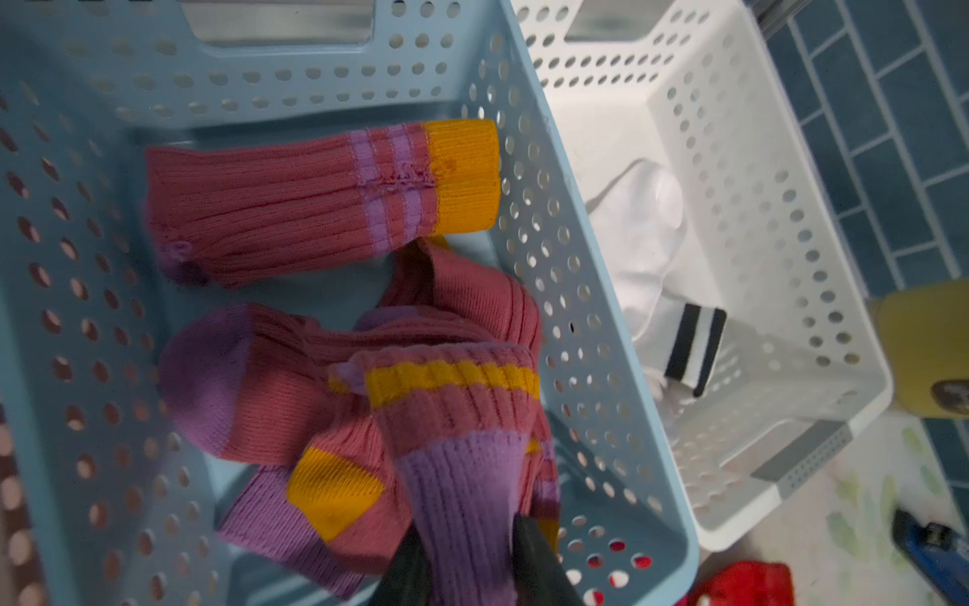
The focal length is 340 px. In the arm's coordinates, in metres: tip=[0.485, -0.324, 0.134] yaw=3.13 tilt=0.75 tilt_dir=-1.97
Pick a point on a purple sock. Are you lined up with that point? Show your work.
Purple sock: pixel (461, 472)
Spot straight below the gripper: (474, 515)
Error right in the picture ≈ -0.007 m
Error up in the picture ≈ 0.013 m
Picture right, in the arm's axes = (cos(yaw), sin(yaw)) = (cos(3.13), sin(3.13)) = (-1.000, 0.012)
Picture up, in the arm's axes = (-sin(yaw), cos(yaw)) = (-0.012, -1.000)
Move = error right · picture right + error up · picture up = -0.007 · (-1.000, 0.012) + 0.013 · (-0.012, -1.000) = (0.007, -0.013) m
Goal = tip + move = (0.485, -0.324) + (0.007, -0.013) = (0.492, -0.337) m
Distance to move = √(0.007² + (-0.013)²) = 0.015 m
Lined up (within 0.02 m)? 0.015 < 0.02, so yes
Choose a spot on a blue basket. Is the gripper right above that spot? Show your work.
Blue basket: pixel (293, 84)
Spot straight below the gripper: (474, 515)
Error right in the picture ≈ -0.073 m
Error up in the picture ≈ 0.177 m
Picture right, in the arm's axes = (cos(yaw), sin(yaw)) = (cos(3.13), sin(3.13)) = (-1.000, 0.012)
Picture up, in the arm's axes = (-sin(yaw), cos(yaw)) = (-0.012, -1.000)
Move = error right · picture right + error up · picture up = -0.073 · (-1.000, 0.012) + 0.177 · (-0.012, -1.000) = (0.071, -0.178) m
Goal = tip + move = (0.485, -0.324) + (0.071, -0.178) = (0.556, -0.502) m
Distance to move = √(0.071² + (-0.178)²) = 0.192 m
Lined up (within 0.02 m)? 0.192 ≥ 0.02, so no
